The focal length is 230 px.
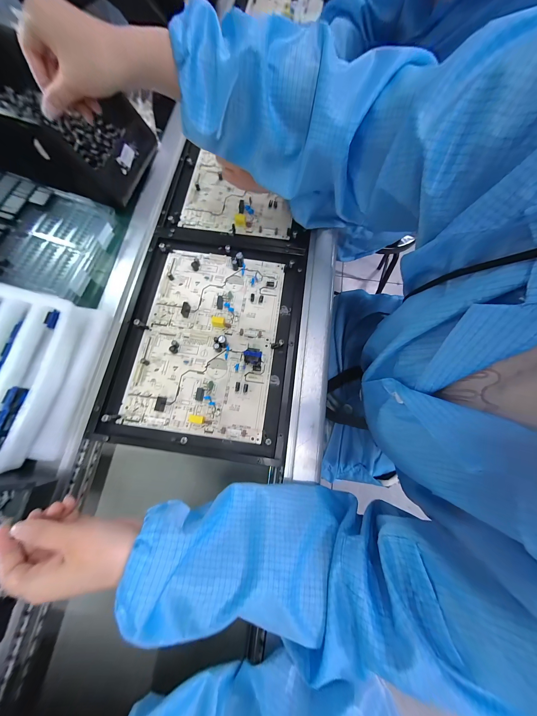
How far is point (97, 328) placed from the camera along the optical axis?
328 mm

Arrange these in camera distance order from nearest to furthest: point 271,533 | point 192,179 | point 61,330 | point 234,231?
point 271,533
point 61,330
point 234,231
point 192,179

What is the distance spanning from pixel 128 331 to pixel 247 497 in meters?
0.281

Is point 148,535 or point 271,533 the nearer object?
point 148,535

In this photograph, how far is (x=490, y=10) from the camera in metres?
0.319

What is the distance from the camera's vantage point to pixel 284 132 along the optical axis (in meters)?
0.260

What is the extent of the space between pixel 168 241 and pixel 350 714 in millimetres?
586

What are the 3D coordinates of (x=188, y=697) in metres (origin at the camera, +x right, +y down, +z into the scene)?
(-0.070, 0.299, 0.201)

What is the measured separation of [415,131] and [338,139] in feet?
0.243

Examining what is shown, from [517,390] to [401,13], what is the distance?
70.8 centimetres

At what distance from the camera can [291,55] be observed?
0.721 ft

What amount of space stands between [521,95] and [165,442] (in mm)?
434

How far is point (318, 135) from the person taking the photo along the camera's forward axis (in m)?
0.227

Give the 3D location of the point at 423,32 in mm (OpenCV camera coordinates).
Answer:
(262, -552, 387)

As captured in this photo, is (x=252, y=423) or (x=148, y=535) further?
(x=252, y=423)

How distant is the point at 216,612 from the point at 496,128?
41.5 centimetres

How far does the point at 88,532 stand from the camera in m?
0.193

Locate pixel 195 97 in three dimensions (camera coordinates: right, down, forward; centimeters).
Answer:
(-7.6, -27.2, 23.9)

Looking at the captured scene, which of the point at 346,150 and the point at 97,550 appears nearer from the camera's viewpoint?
the point at 97,550

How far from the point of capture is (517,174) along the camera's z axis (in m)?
0.144

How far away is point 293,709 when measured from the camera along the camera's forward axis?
0.194 metres

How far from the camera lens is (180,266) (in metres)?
0.384

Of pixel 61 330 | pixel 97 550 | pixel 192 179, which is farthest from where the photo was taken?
pixel 192 179
